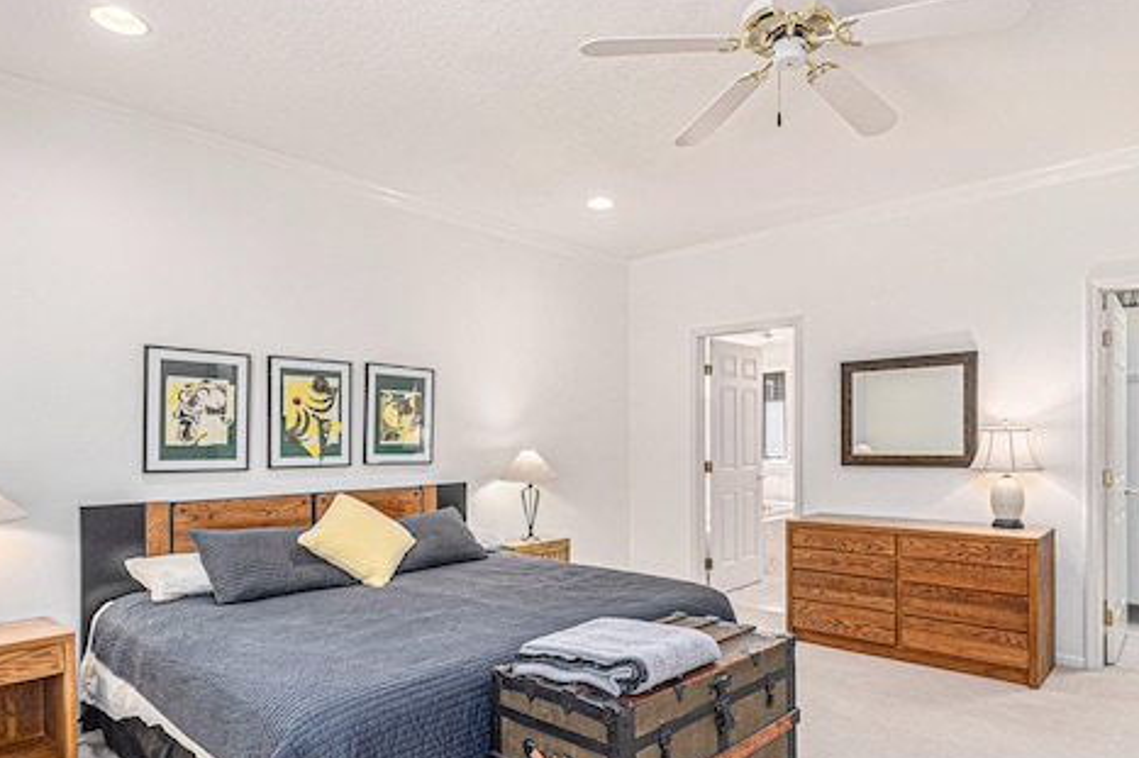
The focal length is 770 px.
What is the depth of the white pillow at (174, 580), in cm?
323.6
